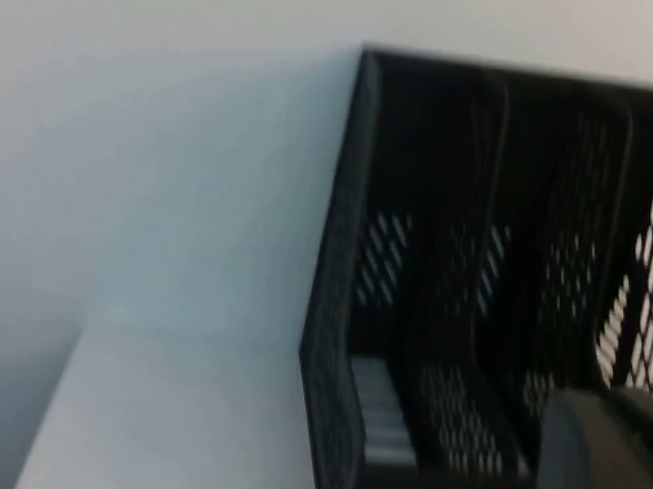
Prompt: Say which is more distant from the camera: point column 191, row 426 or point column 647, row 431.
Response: Point column 191, row 426 is further away.

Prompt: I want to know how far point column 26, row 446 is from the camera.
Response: 675 millimetres, roughly.

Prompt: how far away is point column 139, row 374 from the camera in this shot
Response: Looks like 588 millimetres.

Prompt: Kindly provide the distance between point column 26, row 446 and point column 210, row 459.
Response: roughly 248 millimetres

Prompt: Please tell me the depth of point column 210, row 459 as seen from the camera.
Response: Around 513 millimetres.

